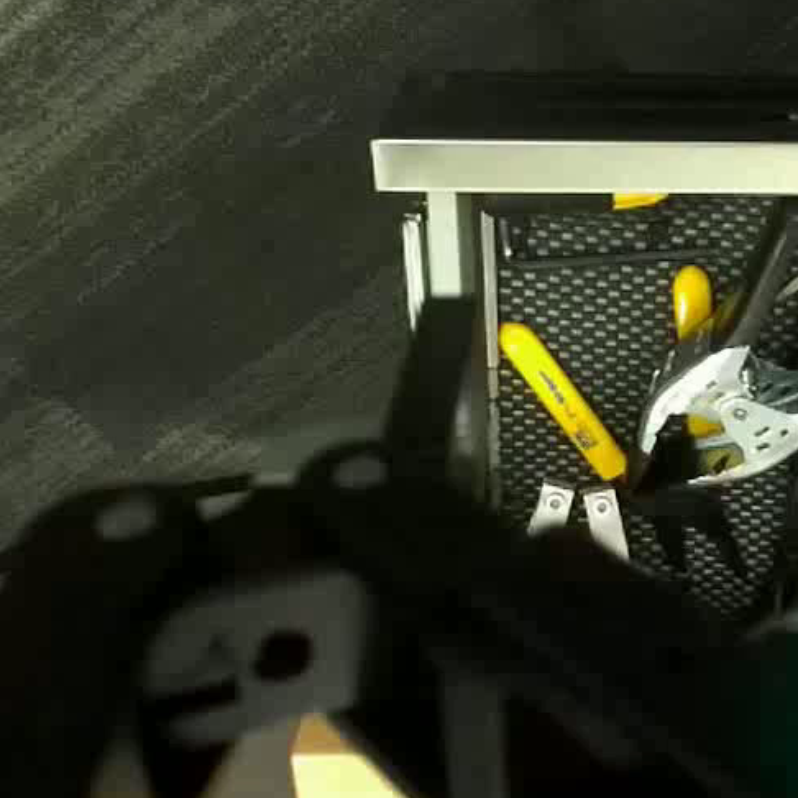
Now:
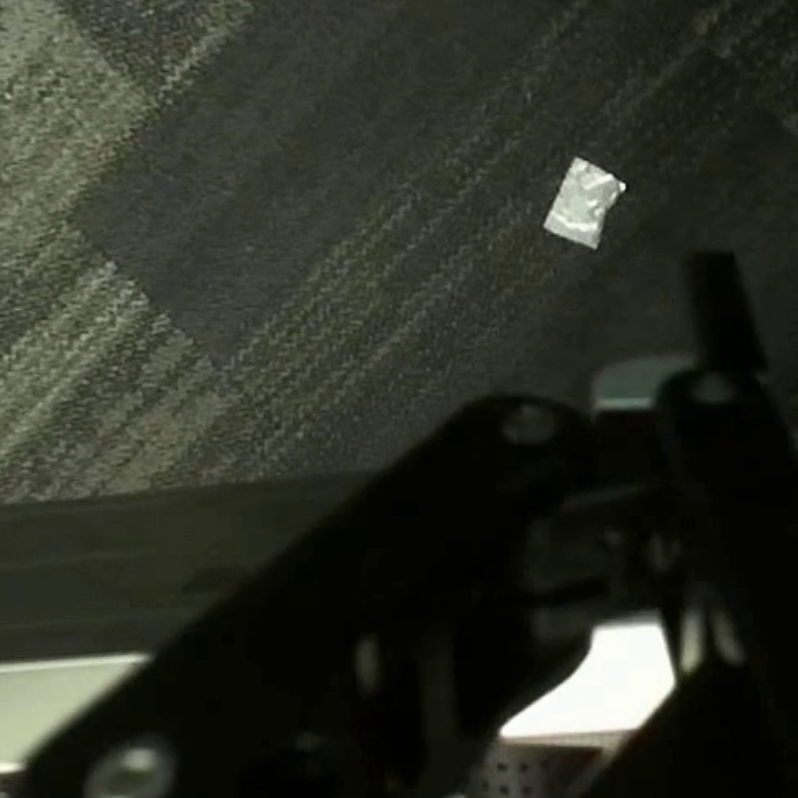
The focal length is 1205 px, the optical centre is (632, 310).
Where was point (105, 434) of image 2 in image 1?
[116, 31]
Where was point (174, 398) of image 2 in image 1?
[187, 5]
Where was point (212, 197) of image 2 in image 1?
out of view
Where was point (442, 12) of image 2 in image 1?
out of view
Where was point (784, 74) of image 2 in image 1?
out of view
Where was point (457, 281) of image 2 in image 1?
out of view
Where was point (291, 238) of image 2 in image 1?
out of view
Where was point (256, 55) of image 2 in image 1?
out of view
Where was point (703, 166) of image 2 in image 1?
out of view
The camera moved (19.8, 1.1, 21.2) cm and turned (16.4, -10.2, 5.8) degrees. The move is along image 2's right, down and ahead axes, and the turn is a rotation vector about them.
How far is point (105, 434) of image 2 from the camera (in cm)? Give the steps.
In image 1: (116, 31)
Lens distortion: small
Without the rotation = (116, 31) rotated by (-16.4, 10.2, -5.8) degrees = (355, 426)
Shift in x = 355 − 105 = 250 px
Pixels from centre = 355 − 632 = -277 px
Depth = (focal length × move right − pixels from centre × move ahead) ÷ shift = (1205 × 19.8 − (-277) × 21.2) ÷ 250 = (23859 − (-5872.4)) ÷ 250 = 29731.4 ÷ 250 = 118.9 cm
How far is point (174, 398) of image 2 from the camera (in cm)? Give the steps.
In image 1: (187, 5)
Lens distortion: small
Without the rotation = (187, 5) rotated by (-16.4, 10.2, -5.8) degrees = (417, 395)
Shift in x = 417 − 174 = 243 px
Pixels from centre = 417 − 632 = -215 px
Depth = (focal length × move right − pixels from centre × move ahead) ÷ shift = (1205 × 19.8 − (-215) × 21.2) ÷ 243 = (23859 − (-4558)) ÷ 243 = 28417 ÷ 243 = 116.9 cm
